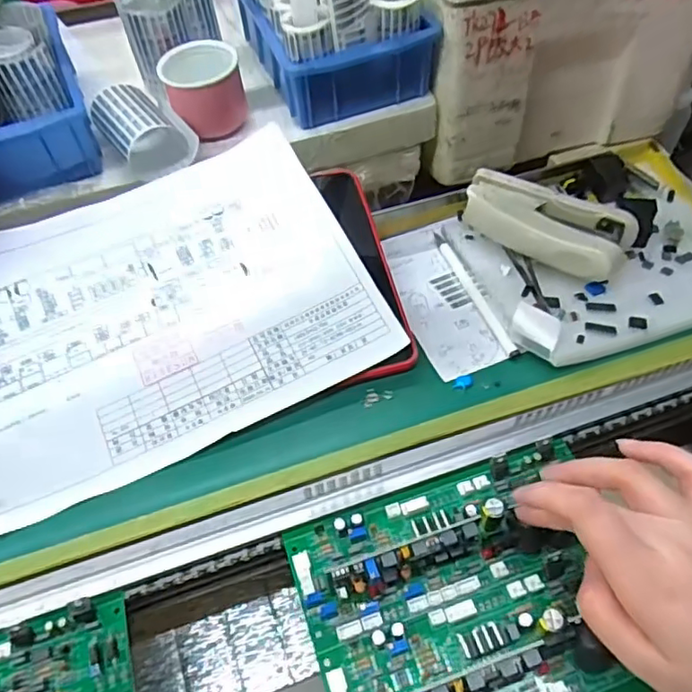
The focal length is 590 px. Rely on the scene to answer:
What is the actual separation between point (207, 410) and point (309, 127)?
0.262 m

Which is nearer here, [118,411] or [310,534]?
[310,534]

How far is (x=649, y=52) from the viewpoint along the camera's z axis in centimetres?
53.1

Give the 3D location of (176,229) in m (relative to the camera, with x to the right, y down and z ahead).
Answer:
(-0.122, -0.083, 0.426)

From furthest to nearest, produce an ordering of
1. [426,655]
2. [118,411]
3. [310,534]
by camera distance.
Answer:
[118,411], [310,534], [426,655]

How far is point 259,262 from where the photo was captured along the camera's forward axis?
0.412 meters

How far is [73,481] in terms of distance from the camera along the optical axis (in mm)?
352

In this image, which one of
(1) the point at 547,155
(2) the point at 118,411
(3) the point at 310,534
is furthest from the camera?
(1) the point at 547,155

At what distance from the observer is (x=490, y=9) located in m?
0.454

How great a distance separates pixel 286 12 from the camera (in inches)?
17.79

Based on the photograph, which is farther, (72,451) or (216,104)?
(216,104)

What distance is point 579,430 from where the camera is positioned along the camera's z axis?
0.373 m

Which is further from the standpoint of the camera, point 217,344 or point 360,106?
point 360,106

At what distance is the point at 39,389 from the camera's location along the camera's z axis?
1.261 ft

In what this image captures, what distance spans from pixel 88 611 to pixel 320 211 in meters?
0.282

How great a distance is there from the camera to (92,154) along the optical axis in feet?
1.530

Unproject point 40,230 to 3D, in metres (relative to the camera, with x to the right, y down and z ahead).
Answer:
(-0.216, -0.081, 0.420)

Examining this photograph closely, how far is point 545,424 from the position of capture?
363 millimetres

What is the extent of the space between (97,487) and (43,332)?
118mm

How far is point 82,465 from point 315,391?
14.7 centimetres

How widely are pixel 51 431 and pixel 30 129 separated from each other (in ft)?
0.746

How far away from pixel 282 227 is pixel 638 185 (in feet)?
0.946

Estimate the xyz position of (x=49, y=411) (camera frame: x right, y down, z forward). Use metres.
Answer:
(-0.188, 0.042, 0.377)
